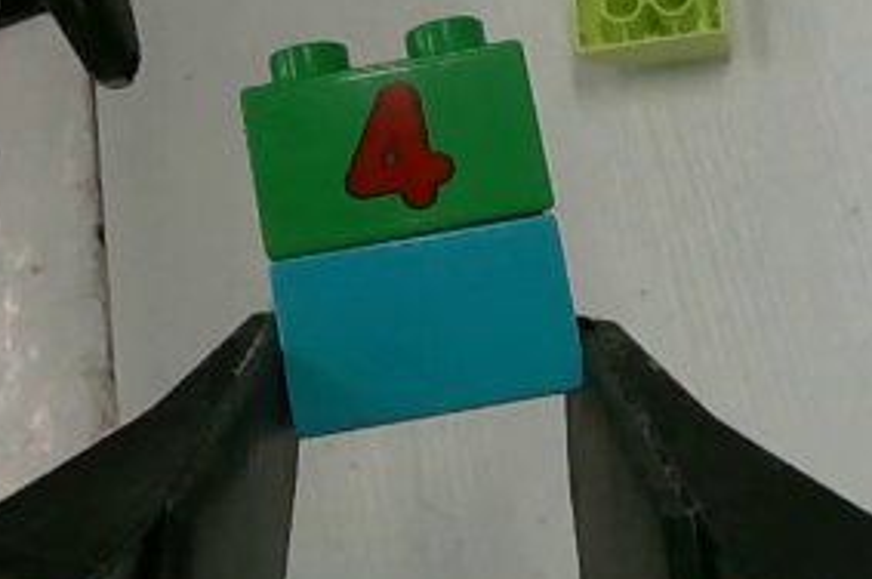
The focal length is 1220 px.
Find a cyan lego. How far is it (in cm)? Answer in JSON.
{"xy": [432, 324], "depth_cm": 13.1}
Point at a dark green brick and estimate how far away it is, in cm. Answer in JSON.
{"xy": [476, 93], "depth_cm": 13.4}
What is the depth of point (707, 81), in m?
0.392
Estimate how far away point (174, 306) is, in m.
0.440
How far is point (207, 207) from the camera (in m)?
0.446
